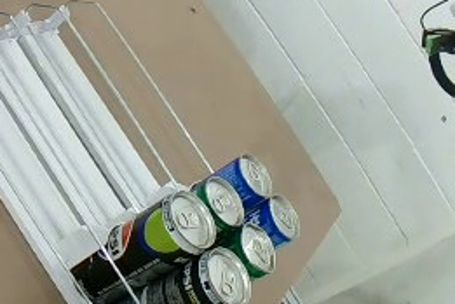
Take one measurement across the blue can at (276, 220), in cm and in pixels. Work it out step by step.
Real size ≈ 4.7 cm
Edges: (261, 205), (293, 237)
Apparent size = √((293 - 261)² + (237 - 205)²) = 45 px
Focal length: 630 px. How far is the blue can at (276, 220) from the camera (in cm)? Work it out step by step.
Distance from the camera = focal length × real size / apparent size = 630 × 4.7 / 45 = 65.8 cm
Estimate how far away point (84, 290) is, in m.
0.564
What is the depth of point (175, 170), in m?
0.804
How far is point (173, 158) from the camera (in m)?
0.814
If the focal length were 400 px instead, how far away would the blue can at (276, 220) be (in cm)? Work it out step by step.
Distance from the camera = focal length × real size / apparent size = 400 × 4.7 / 45 = 41.8 cm
